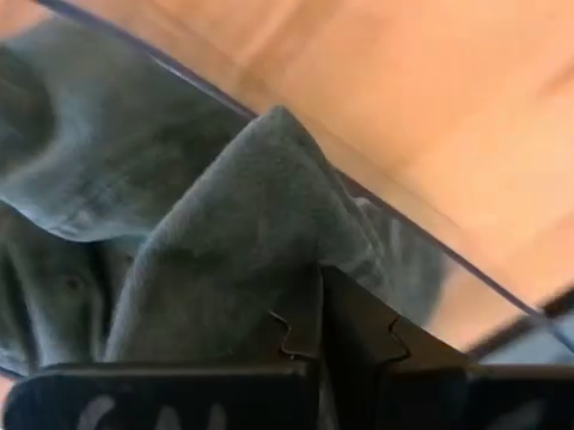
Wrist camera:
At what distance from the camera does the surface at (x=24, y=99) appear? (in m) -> Approximately 0.123 m.
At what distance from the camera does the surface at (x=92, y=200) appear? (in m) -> Approximately 0.129 m.
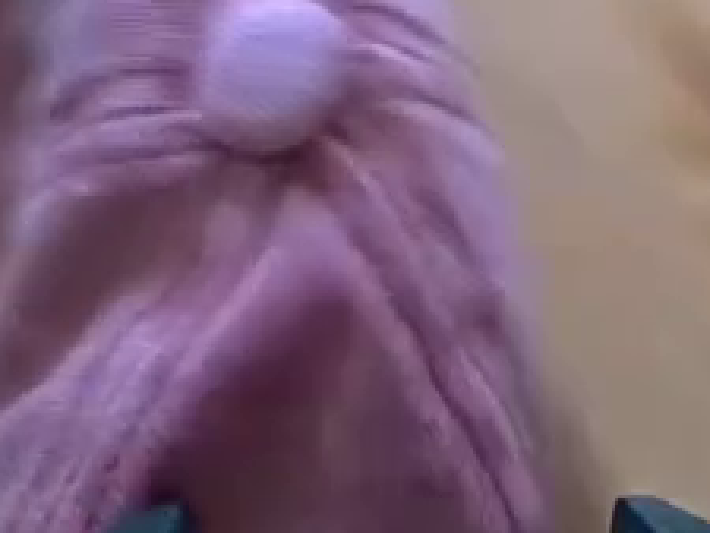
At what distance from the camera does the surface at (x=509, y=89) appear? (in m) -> Approximately 0.147 m.
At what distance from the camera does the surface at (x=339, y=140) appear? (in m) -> Approximately 0.125 m.
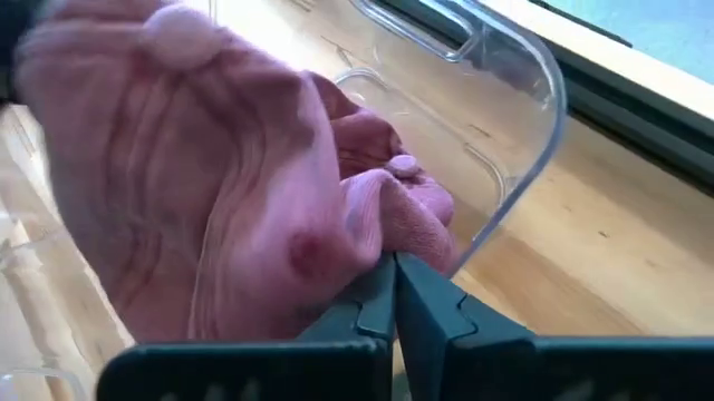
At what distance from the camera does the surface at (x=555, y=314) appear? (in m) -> Approximately 0.172 m.
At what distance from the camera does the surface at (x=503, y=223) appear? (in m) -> Approximately 0.190 m.
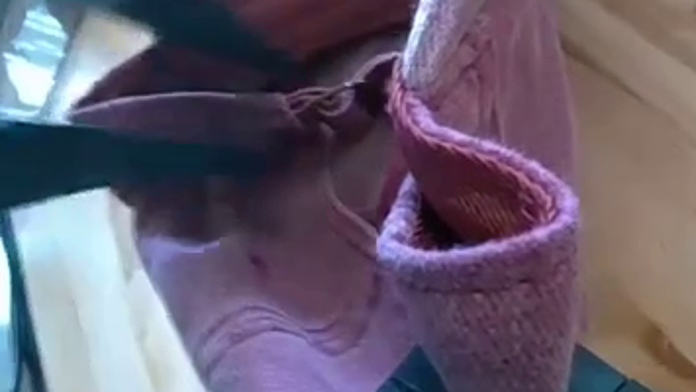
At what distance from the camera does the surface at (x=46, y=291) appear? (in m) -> Approximately 0.398 m.
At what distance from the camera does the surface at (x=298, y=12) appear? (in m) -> Approximately 0.199 m.
